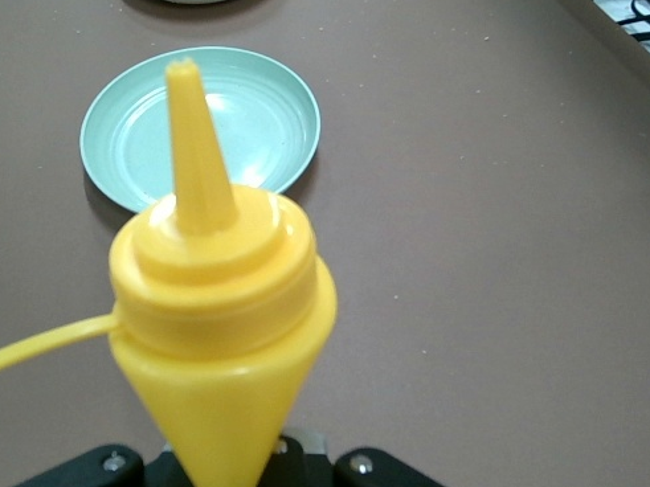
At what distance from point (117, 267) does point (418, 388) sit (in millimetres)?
276

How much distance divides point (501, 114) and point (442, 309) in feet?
0.699

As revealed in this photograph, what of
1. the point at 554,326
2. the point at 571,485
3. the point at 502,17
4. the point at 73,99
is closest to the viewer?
the point at 571,485

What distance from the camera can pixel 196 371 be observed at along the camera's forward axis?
0.094 m

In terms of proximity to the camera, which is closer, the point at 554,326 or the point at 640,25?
the point at 554,326

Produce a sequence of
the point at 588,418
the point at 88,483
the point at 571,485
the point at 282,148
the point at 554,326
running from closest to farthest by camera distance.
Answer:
the point at 88,483 → the point at 571,485 → the point at 588,418 → the point at 554,326 → the point at 282,148

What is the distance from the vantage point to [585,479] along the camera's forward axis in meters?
0.316

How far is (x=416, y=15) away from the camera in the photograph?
55.4 centimetres

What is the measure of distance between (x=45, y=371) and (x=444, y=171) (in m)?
0.337

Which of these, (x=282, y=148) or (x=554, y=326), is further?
(x=282, y=148)

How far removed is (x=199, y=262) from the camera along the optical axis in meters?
0.090

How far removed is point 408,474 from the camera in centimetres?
10.9

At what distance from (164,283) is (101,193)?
0.352 meters

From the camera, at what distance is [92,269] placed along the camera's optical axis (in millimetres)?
367

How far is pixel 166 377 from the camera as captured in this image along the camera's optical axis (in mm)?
94

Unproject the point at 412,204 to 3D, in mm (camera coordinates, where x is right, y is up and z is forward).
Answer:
(70, 32, 416)

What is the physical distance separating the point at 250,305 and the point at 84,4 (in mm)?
581

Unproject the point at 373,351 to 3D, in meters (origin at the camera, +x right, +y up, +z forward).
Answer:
(0.032, -0.072, 0.349)

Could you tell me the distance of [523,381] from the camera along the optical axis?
0.345 m

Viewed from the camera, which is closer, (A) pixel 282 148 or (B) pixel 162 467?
(B) pixel 162 467

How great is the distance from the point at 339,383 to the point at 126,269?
0.260m

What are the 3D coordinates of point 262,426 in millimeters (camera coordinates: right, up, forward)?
(-13, -37, 104)

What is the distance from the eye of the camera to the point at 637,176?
0.447 m
